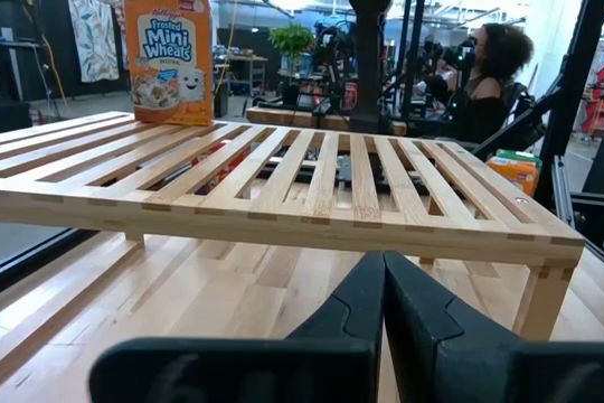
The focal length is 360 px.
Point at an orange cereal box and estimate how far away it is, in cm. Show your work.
Location: (167, 22)
Edges: (130, 63), (210, 61)
Span in the image = √((210 - 130)² + (63 - 61)²) = 80 px
Physical span ≈ 6.6 cm
Depth = focal length · physical span / span in the image = 360 · 6.6 / 80 = 29.7 cm
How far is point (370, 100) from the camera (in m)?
0.675
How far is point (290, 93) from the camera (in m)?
2.175
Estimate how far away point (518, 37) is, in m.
1.783
